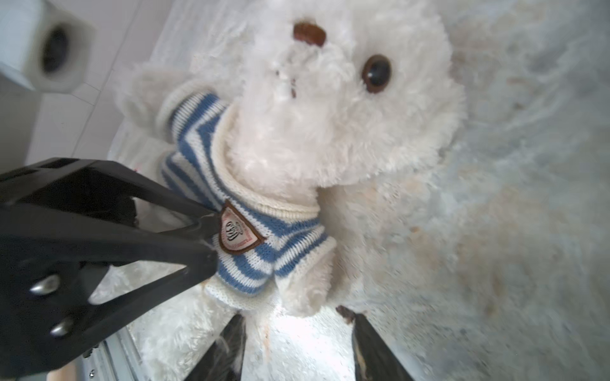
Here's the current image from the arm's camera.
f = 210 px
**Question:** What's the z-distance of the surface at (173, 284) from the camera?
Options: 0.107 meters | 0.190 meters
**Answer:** 0.107 meters

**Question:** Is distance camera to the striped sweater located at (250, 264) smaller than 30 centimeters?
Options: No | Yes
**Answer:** Yes

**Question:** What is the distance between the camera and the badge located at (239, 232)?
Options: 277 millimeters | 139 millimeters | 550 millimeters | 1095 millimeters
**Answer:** 139 millimeters

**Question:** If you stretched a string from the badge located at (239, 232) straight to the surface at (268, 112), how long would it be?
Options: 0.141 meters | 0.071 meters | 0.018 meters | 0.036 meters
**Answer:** 0.071 meters

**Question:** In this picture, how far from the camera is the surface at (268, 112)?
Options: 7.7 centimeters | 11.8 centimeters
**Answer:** 11.8 centimeters

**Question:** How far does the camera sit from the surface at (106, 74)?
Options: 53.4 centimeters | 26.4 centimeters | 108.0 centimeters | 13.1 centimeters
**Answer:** 53.4 centimeters

